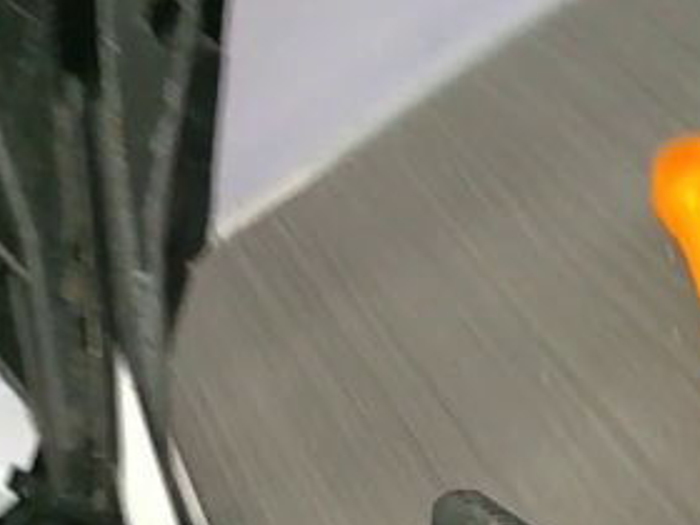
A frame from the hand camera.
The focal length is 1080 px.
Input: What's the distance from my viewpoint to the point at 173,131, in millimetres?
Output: 189 mm
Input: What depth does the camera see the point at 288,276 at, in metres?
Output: 0.773 m
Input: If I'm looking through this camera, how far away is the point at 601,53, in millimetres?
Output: 786 mm
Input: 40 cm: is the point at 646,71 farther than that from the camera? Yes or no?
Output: yes
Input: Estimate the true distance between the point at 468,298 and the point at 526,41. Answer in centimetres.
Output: 22.8 cm
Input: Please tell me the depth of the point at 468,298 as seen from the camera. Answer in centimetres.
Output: 69.6 cm
